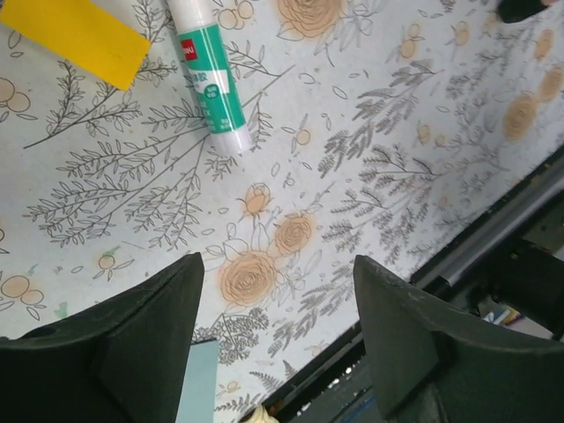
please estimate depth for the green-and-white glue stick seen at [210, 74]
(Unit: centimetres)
17.4

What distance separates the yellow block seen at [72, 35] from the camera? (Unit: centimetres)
15.2

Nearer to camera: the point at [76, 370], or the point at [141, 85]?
point at [76, 370]

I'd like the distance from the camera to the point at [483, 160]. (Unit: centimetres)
31.5

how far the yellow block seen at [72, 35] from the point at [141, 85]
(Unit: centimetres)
3.5

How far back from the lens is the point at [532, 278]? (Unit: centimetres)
34.1

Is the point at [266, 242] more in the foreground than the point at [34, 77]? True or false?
False.

